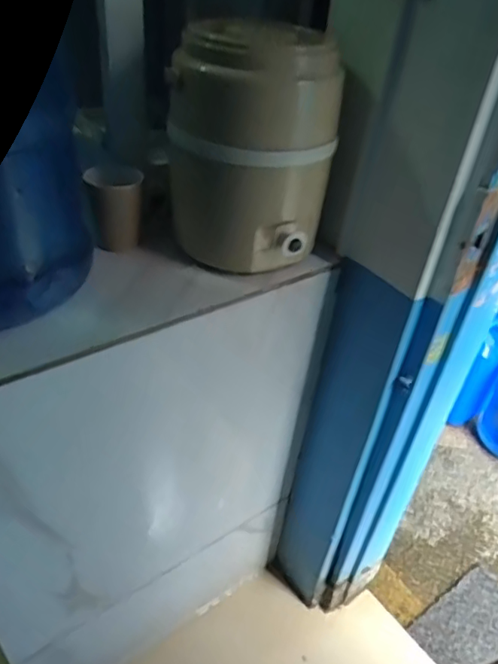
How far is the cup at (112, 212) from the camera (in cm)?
72.9
